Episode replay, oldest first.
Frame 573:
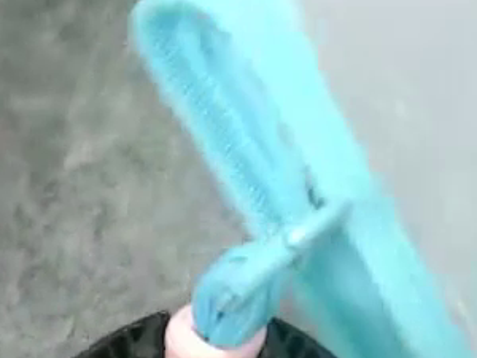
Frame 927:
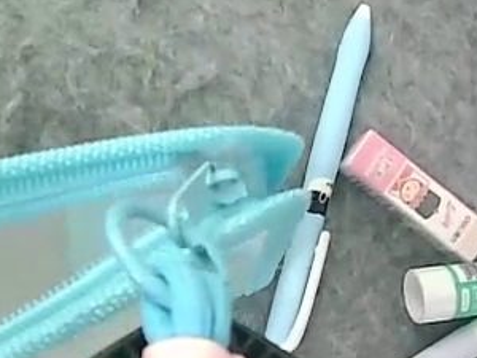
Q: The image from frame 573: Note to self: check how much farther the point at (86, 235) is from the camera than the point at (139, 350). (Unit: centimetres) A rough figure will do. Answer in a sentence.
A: The range offset of the point at (86, 235) beyond the point at (139, 350) is 11cm.
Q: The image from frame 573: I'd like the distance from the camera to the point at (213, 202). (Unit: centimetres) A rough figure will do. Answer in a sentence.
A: The camera is separated from the point at (213, 202) by 23cm.
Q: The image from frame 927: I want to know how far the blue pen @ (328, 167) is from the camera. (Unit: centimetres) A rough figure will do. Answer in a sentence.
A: The camera is separated from the blue pen @ (328, 167) by 26cm.
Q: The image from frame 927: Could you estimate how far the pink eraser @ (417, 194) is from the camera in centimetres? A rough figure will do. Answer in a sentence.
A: The pink eraser @ (417, 194) lies at roughly 25cm from the camera.
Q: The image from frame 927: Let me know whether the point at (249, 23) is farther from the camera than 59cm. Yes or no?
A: No
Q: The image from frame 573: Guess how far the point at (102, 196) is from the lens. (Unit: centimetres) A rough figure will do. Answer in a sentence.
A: The distance from the camera to the point at (102, 196) is 23cm.
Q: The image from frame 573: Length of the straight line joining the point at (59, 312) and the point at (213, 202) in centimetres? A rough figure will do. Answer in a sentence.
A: As the crow flies, the point at (59, 312) to the point at (213, 202) is 6cm.
